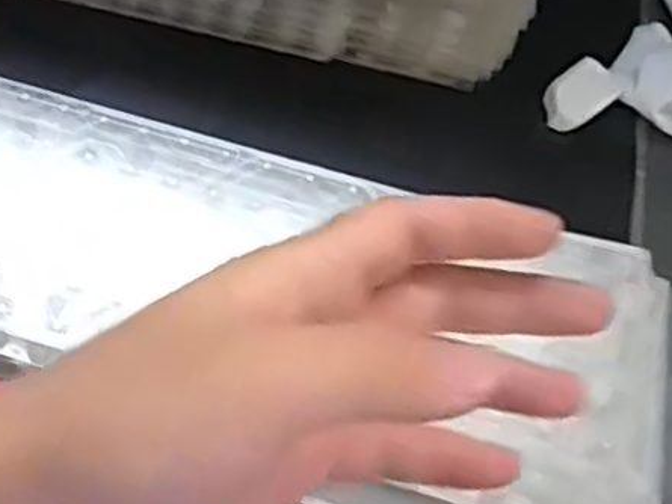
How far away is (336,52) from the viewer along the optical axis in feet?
1.467

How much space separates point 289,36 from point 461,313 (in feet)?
0.753

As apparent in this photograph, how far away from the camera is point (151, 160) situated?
1.242 feet

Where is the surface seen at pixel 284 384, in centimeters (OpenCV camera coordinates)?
(-1.2, 2.8, 19.5)

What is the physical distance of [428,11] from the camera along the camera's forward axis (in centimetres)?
43.6

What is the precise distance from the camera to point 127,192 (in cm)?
37.0

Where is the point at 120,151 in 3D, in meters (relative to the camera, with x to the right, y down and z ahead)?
(-0.096, -0.045, 0.377)

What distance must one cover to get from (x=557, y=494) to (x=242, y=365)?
0.682ft

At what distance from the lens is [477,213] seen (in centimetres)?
25.0

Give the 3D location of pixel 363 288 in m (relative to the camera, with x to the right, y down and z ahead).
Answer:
(0.005, 0.009, 0.238)

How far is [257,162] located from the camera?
0.387m

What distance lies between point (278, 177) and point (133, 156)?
0.211ft

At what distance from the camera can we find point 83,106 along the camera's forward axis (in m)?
0.381

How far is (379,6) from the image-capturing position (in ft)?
1.413

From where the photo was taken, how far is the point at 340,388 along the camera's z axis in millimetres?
196
